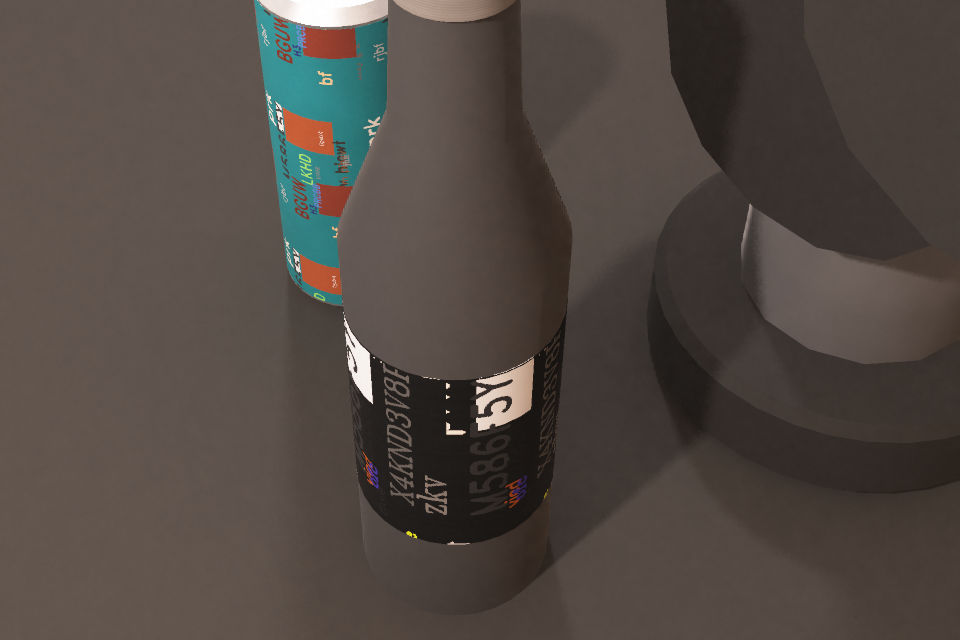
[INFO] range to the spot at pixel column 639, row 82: 627 mm
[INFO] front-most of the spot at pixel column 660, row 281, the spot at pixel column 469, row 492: the spot at pixel column 469, row 492
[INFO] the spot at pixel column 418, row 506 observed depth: 409 mm
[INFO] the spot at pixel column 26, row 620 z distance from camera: 447 mm
